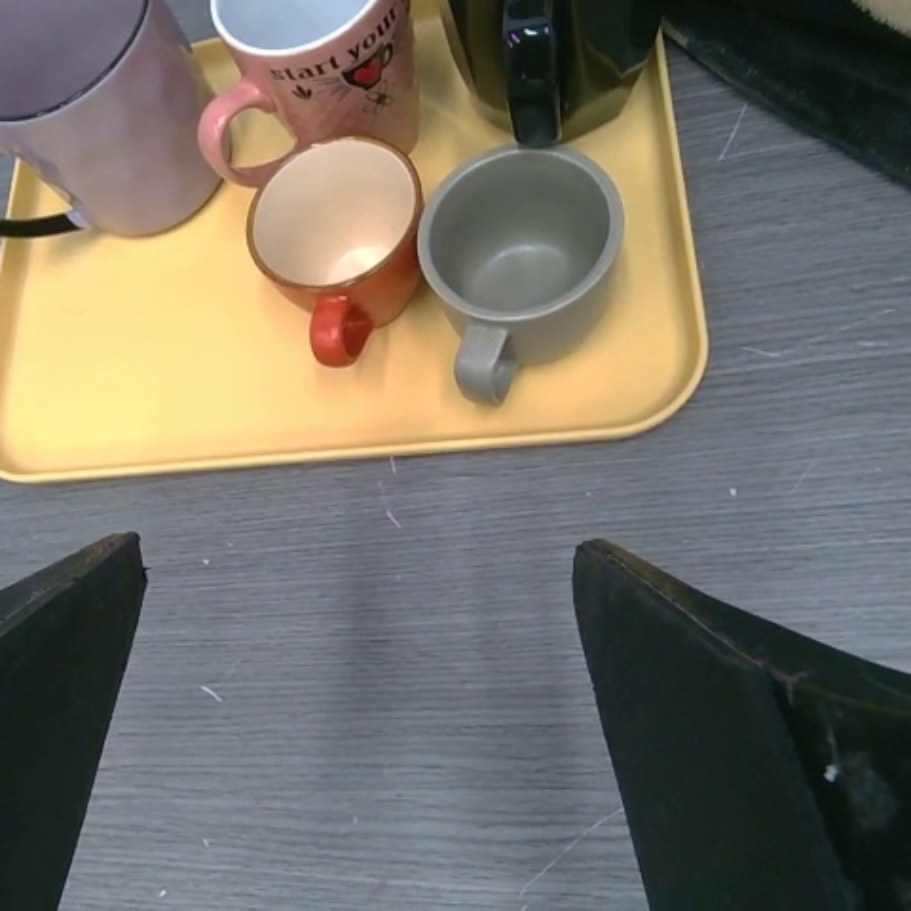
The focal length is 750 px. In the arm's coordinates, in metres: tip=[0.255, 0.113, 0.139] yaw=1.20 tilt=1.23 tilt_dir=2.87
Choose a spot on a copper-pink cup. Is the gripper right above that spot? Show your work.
Copper-pink cup: pixel (327, 65)
Where the gripper would land: (458, 630)
Offset right in the picture ≈ -0.022 m
Offset up in the picture ≈ 0.178 m
Picture right, in the arm's axes = (cos(yaw), sin(yaw)) = (cos(1.20), sin(1.20)) = (0.362, 0.932)
Picture up, in the arm's axes = (-sin(yaw), cos(yaw)) = (-0.932, 0.362)
Move = offset right · picture right + offset up · picture up = -0.022 · (0.362, 0.932) + 0.178 · (-0.932, 0.362) = (-0.174, 0.044) m
Target = tip + move = (0.255, 0.113) + (-0.174, 0.044) = (0.081, 0.157) m
Length of the move = √((-0.174)² + 0.044²) = 0.179 m
Lined up (within 0.02 m)? 0.179 ≥ 0.02, so no
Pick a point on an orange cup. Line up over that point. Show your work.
Orange cup: pixel (331, 232)
Where the gripper would land: (458, 630)
Offset right in the picture ≈ -0.038 m
Offset up in the picture ≈ 0.153 m
Picture right, in the arm's axes = (cos(yaw), sin(yaw)) = (cos(1.20), sin(1.20)) = (0.362, 0.932)
Picture up, in the arm's axes = (-sin(yaw), cos(yaw)) = (-0.932, 0.362)
Move = offset right · picture right + offset up · picture up = -0.038 · (0.362, 0.932) + 0.153 · (-0.932, 0.362) = (-0.156, 0.020) m
Target = tip + move = (0.255, 0.113) + (-0.156, 0.020) = (0.099, 0.133) m
Length of the move = √((-0.156)² + 0.020²) = 0.157 m
Already lined up (within 0.02 m)? 0.157 ≥ 0.02, so no
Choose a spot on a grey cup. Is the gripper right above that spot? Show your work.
Grey cup: pixel (520, 236)
Where the gripper would land: (458, 630)
Offset right in the picture ≈ 0.034 m
Offset up in the picture ≈ 0.143 m
Picture right, in the arm's axes = (cos(yaw), sin(yaw)) = (cos(1.20), sin(1.20)) = (0.362, 0.932)
Picture up, in the arm's axes = (-sin(yaw), cos(yaw)) = (-0.932, 0.362)
Move = offset right · picture right + offset up · picture up = 0.034 · (0.362, 0.932) + 0.143 · (-0.932, 0.362) = (-0.121, 0.083) m
Target = tip + move = (0.255, 0.113) + (-0.121, 0.083) = (0.134, 0.196) m
Length of the move = √((-0.121)² + 0.083²) = 0.147 m
Lined up (within 0.02 m)? 0.147 ≥ 0.02, so no
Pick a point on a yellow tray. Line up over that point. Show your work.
Yellow tray: pixel (145, 355)
Where the gripper would land: (458, 630)
Offset right in the picture ≈ -0.133 m
Offset up in the picture ≈ 0.124 m
Picture right, in the arm's axes = (cos(yaw), sin(yaw)) = (cos(1.20), sin(1.20)) = (0.362, 0.932)
Picture up, in the arm's axes = (-sin(yaw), cos(yaw)) = (-0.932, 0.362)
Move = offset right · picture right + offset up · picture up = -0.133 · (0.362, 0.932) + 0.124 · (-0.932, 0.362) = (-0.164, -0.079) m
Target = tip + move = (0.255, 0.113) + (-0.164, -0.079) = (0.091, 0.034) m
Length of the move = √((-0.164)² + (-0.079)²) = 0.182 m
Already lined up (within 0.02 m)? 0.182 ≥ 0.02, so no
